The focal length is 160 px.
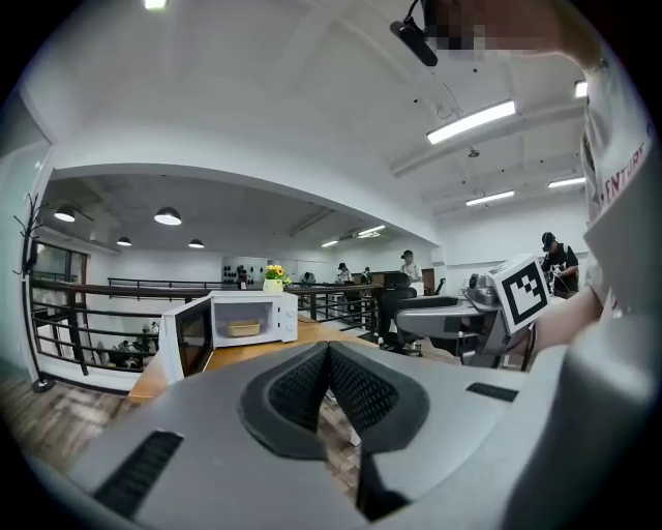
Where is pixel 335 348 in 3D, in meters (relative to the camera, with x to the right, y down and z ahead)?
(0.003, 0.055, 0.096)

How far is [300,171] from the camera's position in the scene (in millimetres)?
1742

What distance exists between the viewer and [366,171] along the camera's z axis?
8.310 feet

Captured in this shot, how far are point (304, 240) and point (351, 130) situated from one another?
3907 mm

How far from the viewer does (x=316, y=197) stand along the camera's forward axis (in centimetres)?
189.1

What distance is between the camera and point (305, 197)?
186.7 centimetres

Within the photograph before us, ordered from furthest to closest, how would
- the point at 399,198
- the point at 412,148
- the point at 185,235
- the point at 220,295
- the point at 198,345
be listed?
the point at 185,235, the point at 399,198, the point at 412,148, the point at 220,295, the point at 198,345

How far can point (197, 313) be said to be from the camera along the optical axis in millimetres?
416

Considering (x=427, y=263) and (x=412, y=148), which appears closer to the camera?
(x=412, y=148)

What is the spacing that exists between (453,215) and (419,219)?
5.665ft

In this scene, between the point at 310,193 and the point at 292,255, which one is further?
the point at 292,255

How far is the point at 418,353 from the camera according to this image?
1.511m

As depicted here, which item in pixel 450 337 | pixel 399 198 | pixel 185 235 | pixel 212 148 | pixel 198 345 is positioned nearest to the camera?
pixel 450 337

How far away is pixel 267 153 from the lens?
4.933ft

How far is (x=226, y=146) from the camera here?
1.227m

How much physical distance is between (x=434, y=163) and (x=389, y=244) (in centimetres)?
324.3

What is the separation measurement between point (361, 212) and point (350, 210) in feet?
0.657

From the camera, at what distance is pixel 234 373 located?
6.0 cm

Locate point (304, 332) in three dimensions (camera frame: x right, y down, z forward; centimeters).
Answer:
(-16.4, 42.8, 93.1)

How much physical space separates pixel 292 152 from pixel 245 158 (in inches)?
24.10

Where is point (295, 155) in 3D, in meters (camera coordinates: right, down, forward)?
(-0.446, -1.385, 1.717)

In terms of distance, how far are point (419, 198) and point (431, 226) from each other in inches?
37.24
